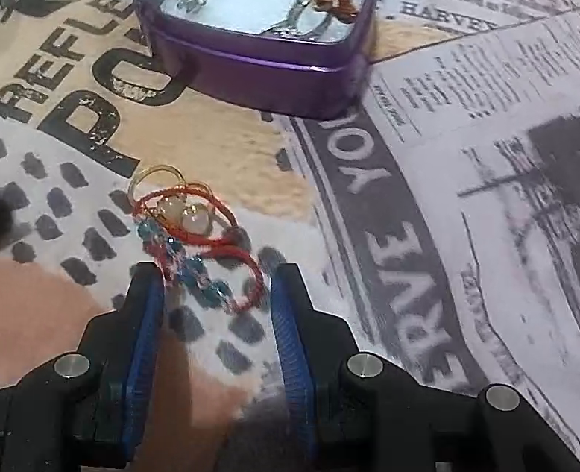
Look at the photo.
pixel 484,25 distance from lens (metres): 0.183
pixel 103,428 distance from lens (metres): 0.068
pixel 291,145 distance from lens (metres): 0.155
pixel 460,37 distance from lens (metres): 0.179
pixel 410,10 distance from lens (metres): 0.188
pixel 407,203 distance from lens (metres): 0.142
